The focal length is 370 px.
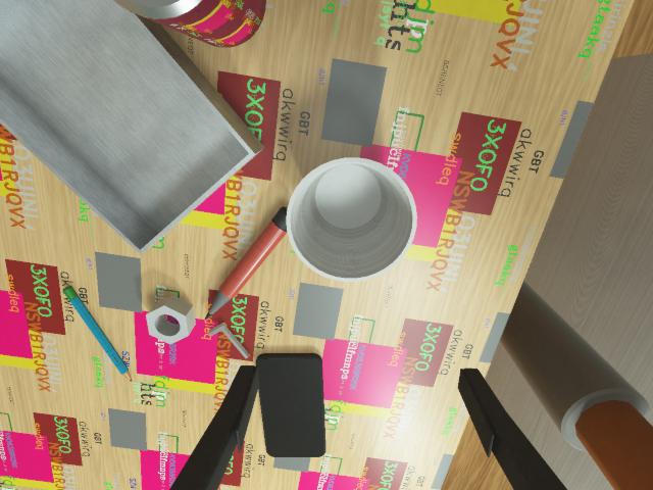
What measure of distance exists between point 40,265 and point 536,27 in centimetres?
47.8

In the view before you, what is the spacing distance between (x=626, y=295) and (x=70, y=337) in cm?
80.9

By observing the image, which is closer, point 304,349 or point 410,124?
point 410,124

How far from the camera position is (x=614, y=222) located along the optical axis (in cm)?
67.6

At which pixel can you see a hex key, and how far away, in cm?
[231, 337], 38.0 cm

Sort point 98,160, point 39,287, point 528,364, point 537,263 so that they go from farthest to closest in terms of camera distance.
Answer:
point 537,263 > point 528,364 > point 39,287 > point 98,160

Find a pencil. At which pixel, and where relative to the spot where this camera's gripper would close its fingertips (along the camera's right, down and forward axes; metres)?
[96,331], offset (-0.248, 0.031, 0.218)

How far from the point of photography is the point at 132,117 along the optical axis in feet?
1.003

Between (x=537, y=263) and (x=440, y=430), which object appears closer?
(x=440, y=430)

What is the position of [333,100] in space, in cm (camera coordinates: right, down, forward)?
(0.5, -11.6, 30.0)

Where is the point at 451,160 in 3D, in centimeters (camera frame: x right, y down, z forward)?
(10.6, -7.1, 31.5)

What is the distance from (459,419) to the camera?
0.421 metres

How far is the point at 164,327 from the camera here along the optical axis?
372mm

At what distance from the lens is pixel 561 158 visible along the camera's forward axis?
0.312m

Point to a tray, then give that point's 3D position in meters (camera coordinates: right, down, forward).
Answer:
(116, 112), at (-0.171, -0.108, 0.304)

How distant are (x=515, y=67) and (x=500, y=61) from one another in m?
0.013

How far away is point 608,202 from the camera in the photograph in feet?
2.287

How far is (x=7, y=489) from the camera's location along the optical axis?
1.587 ft

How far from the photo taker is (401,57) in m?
0.287

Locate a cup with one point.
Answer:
(351,219)

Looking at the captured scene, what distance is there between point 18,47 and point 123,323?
0.833ft

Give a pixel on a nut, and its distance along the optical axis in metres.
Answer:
[166, 327], 0.374 metres

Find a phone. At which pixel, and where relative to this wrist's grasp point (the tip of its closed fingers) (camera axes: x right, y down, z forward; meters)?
[292,404], offset (-0.051, 0.118, 0.247)
